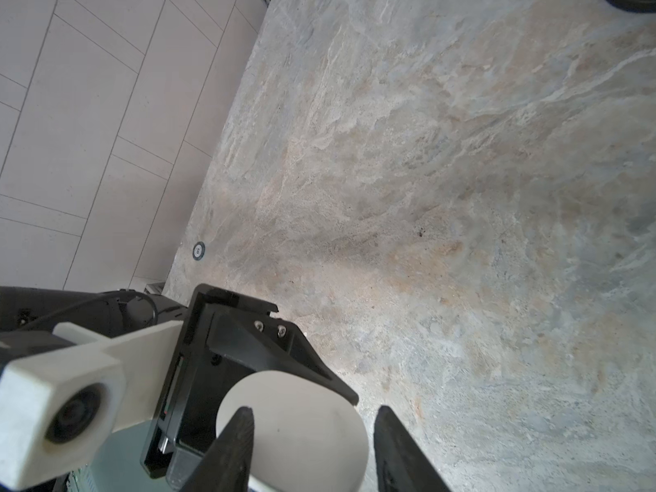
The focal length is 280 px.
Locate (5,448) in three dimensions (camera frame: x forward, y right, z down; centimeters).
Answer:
(7.1, -9.7, 5.6)

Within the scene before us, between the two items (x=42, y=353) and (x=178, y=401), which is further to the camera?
(x=178, y=401)

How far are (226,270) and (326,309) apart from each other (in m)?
0.247

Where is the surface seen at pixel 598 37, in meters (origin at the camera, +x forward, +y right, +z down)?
(0.329, 0.282, -0.204)

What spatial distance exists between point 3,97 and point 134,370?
59.8 centimetres

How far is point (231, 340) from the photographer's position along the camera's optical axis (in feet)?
0.451

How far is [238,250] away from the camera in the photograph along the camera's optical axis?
1.762ft

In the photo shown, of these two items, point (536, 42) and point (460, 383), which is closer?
point (460, 383)

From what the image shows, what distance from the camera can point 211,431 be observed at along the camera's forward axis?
14.2 centimetres

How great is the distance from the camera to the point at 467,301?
12.84 inches

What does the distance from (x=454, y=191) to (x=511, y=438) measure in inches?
10.18

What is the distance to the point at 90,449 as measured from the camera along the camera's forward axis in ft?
0.294

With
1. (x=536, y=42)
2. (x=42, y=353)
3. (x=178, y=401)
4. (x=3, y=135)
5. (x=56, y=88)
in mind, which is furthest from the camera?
(x=56, y=88)

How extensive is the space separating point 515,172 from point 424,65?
0.661ft

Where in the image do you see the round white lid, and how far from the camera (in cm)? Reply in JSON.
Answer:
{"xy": [299, 421], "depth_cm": 9.7}

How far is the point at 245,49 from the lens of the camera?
27.95 inches

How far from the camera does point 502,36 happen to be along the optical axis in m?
0.379

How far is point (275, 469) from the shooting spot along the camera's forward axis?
0.270 feet
